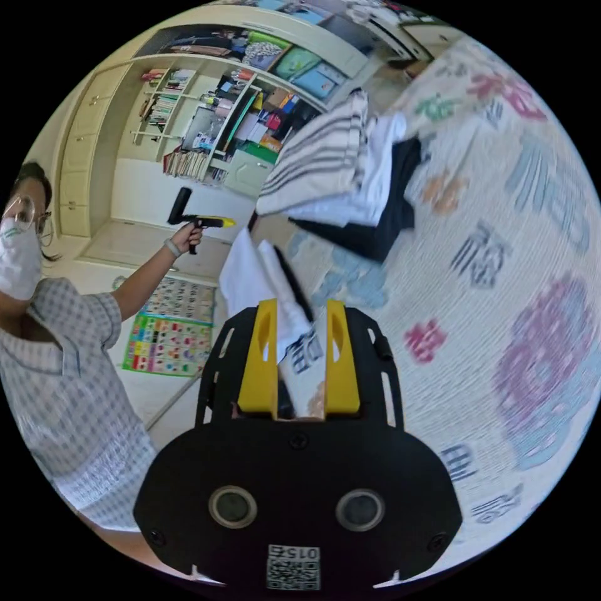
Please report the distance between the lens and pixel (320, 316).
It's 28.0 centimeters away.
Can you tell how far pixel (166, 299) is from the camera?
The camera is 127.1 centimeters from pixel (166, 299).
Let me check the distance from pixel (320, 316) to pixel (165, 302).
Estimated: 155.3 centimeters.
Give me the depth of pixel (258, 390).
Roughly 6.4 centimeters.
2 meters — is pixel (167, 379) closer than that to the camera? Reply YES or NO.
YES
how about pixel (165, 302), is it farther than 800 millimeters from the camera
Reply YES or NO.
YES
